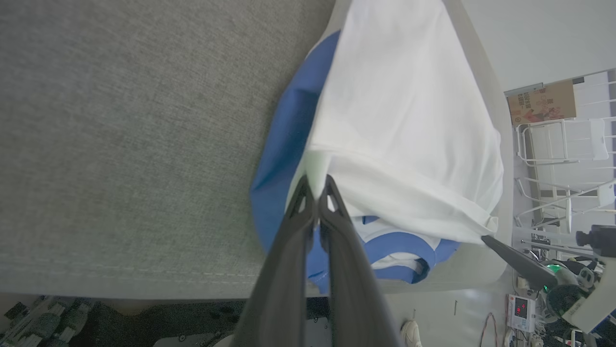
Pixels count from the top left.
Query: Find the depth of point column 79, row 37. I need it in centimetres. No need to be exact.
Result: About 9 centimetres from the camera.
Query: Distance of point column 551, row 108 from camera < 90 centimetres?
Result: No.
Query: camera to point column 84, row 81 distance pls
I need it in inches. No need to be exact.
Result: 4 inches, roughly.
